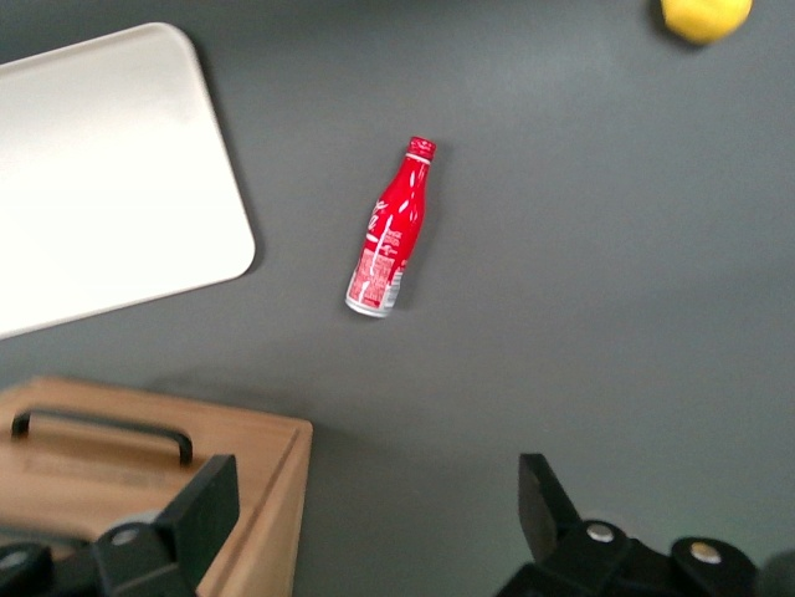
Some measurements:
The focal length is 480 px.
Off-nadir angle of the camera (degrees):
12°
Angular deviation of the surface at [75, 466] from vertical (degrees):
1°
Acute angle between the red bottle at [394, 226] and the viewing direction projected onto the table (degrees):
17°
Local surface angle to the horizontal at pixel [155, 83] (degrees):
0°
